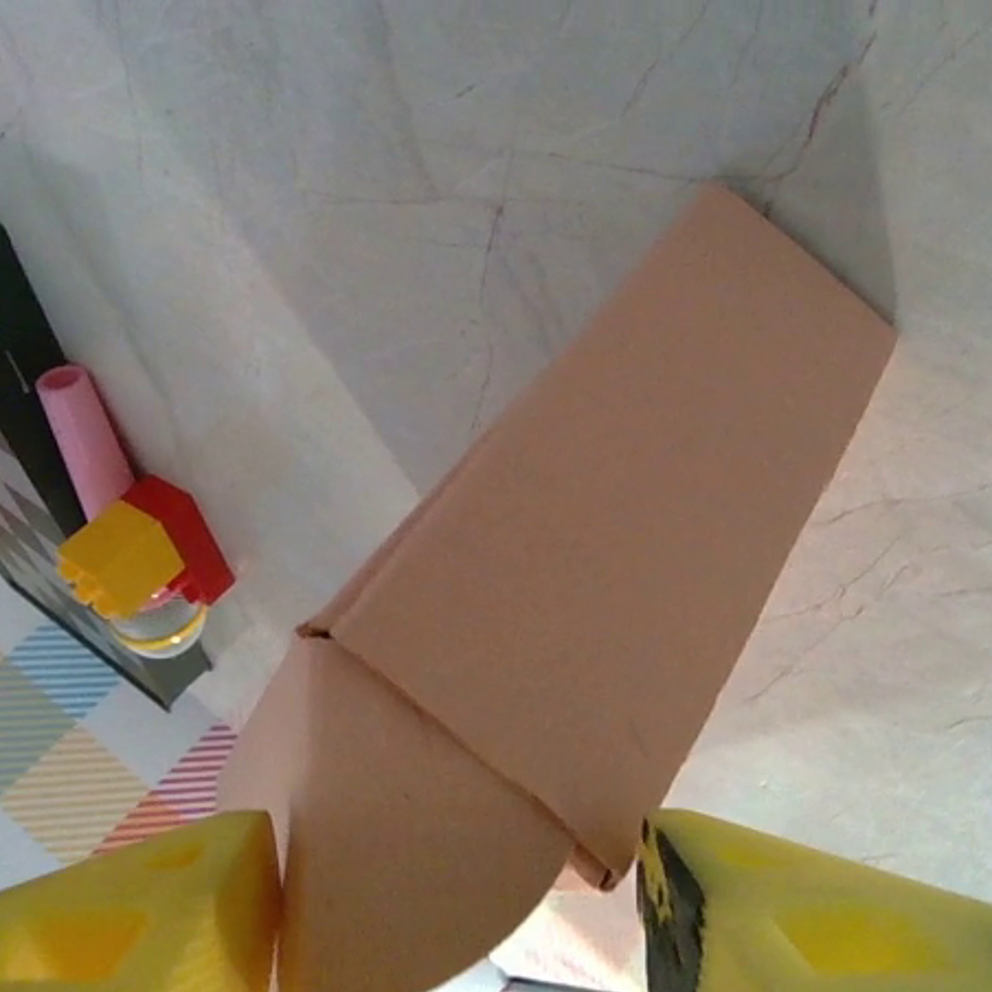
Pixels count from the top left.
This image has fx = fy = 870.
<question>If this picture were projected onto a translucent screen, which side would the pink tube be on for someone watching from behind it: right or left?</question>
<answer>right</answer>
<question>To bring the pink tube within the gripper's grasp, should the gripper travel toward the camera image's left side?</question>
<answer>yes</answer>
